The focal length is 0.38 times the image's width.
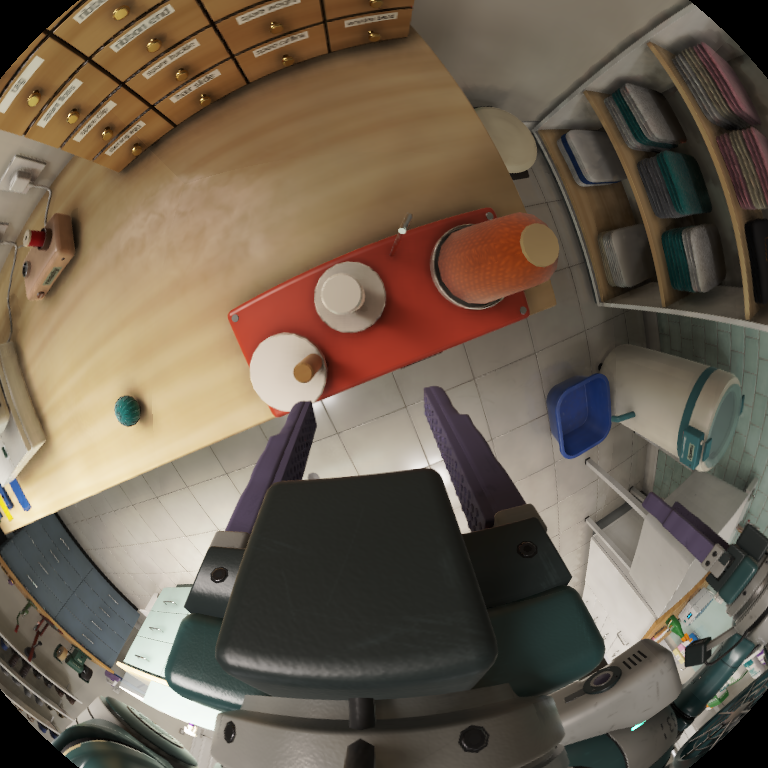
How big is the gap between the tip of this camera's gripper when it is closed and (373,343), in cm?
14.5

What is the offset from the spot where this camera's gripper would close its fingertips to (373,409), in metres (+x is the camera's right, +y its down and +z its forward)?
(-0.033, 0.089, 1.013)

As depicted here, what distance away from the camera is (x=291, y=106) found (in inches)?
9.58

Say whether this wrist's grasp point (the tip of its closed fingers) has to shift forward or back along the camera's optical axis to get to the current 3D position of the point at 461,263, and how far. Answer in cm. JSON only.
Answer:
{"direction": "forward", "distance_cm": 5.2}

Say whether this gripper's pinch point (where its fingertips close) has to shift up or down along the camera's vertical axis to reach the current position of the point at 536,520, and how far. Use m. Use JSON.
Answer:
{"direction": "down", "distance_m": 0.018}

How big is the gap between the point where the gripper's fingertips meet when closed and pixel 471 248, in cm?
13.9

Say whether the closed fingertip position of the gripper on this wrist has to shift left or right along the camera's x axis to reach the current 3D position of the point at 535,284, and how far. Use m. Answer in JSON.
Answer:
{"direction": "right", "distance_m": 0.110}

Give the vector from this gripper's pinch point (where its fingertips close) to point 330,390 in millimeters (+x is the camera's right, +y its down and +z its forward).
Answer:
(-49, -6, 145)

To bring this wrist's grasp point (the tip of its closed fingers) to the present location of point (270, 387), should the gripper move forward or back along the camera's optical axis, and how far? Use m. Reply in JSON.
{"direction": "forward", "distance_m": 0.126}

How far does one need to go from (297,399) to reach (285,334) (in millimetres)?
68

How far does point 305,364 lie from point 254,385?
9.1cm

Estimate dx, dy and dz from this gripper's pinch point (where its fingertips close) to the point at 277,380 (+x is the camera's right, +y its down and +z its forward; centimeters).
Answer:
(-10.2, -1.7, 12.5)

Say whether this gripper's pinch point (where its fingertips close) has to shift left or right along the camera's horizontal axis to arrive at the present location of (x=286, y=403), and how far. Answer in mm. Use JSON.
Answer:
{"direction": "left", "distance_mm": 94}

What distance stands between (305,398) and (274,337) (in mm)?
70

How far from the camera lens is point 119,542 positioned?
4.550ft

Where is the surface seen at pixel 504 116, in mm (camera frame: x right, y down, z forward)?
(353, -785, 562)

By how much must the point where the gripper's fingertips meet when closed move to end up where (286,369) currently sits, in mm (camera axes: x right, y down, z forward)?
(-91, -28, 122)

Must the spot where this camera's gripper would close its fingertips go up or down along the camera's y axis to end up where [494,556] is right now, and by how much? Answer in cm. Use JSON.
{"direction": "down", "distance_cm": 2.2}

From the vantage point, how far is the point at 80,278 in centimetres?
27.4

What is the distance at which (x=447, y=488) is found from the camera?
130.3cm
